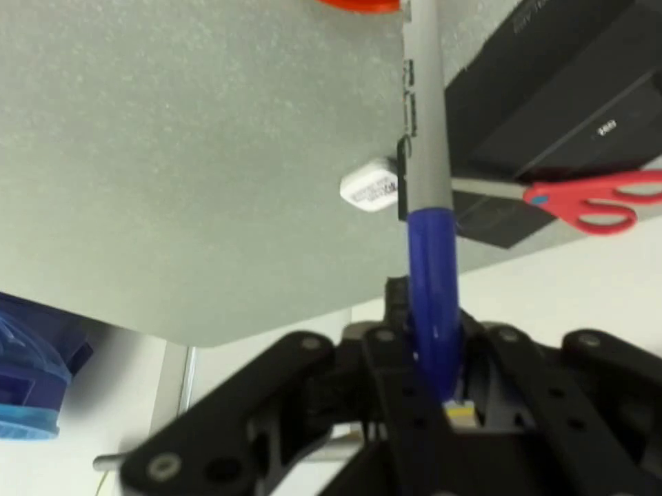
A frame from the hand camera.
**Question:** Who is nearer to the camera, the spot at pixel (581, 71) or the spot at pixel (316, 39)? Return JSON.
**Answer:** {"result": "spot at pixel (581, 71)"}

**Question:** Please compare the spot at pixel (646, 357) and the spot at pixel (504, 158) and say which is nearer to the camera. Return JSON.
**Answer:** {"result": "spot at pixel (646, 357)"}

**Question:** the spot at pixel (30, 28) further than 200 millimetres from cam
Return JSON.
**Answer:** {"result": true}

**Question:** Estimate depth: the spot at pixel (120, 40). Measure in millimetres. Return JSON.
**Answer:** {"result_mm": 340}

